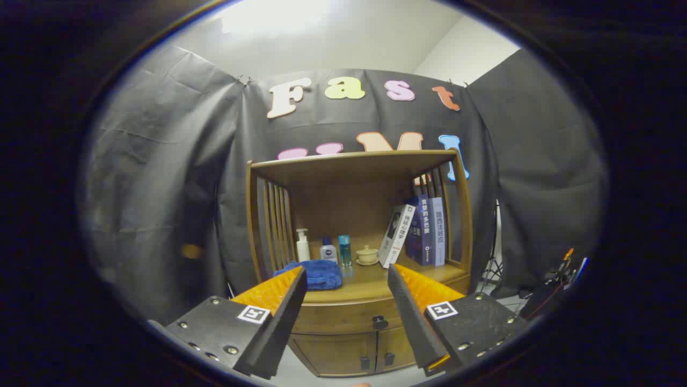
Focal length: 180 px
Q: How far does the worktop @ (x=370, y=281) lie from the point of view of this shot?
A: about 459 millimetres
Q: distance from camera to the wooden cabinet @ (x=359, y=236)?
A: about 729 millimetres
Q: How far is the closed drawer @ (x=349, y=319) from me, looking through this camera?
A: about 338 millimetres
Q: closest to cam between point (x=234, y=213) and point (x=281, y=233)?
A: point (x=281, y=233)
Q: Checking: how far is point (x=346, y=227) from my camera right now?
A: about 729 millimetres
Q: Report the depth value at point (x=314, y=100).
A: about 784 millimetres
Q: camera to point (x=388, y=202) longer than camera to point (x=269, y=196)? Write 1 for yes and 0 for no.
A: 1
